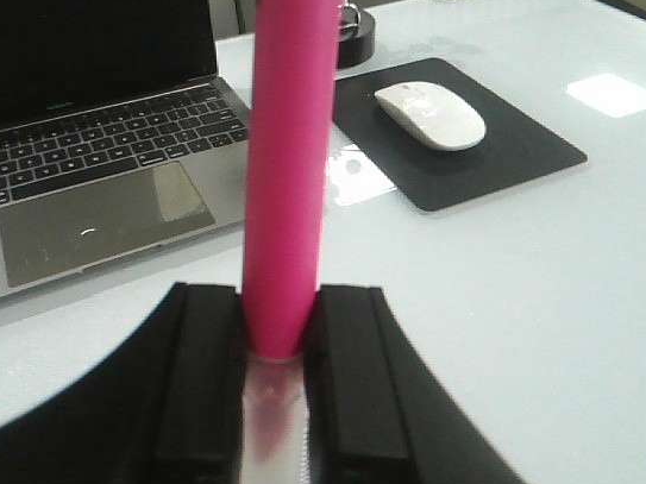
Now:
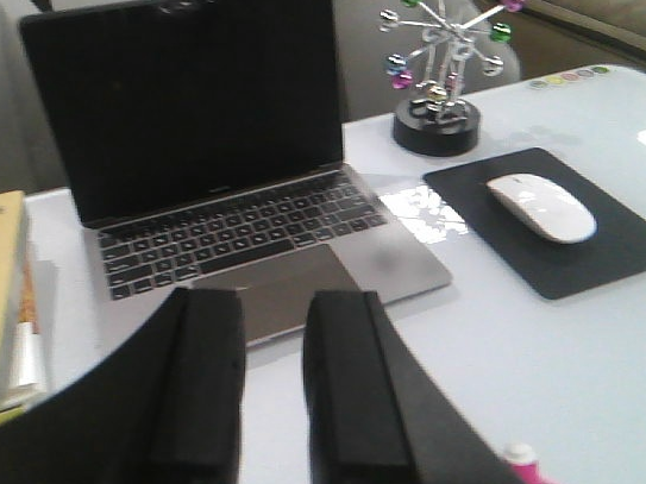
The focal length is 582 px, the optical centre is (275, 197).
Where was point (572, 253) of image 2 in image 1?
[458, 161]
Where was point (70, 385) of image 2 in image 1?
on the gripper
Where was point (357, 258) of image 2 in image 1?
[211, 175]
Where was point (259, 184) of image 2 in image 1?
[110, 100]
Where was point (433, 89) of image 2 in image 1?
out of view
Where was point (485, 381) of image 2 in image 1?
hidden
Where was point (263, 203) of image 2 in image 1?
[110, 120]
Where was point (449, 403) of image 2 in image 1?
on the gripper
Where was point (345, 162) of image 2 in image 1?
[218, 75]
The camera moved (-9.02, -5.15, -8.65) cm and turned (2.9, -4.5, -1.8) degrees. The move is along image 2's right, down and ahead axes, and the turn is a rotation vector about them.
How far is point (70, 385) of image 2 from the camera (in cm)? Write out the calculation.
Match in image 1: it moves with the camera, so can't triangulate
Estimated depth ≈ 8.0 cm
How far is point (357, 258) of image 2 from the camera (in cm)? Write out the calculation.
Match in image 1: (211, 175)
Lens distortion: small
Without the rotation = (211, 175) rotated by (-2.9, 4.5, 1.8) degrees = (257, 203)
Shift in x = 257 − 357 = -100 px
Pixels from centre = 257 − 275 = -18 px
Depth = (focal length × move right − pixels from centre × move ahead) ÷ shift = (582 × (-9.02) − (-18) × (-8.65)) ÷ (-100) = (-5249.64 − 155.7) ÷ (-100) = -5405.34 ÷ (-100) = 54.1 cm
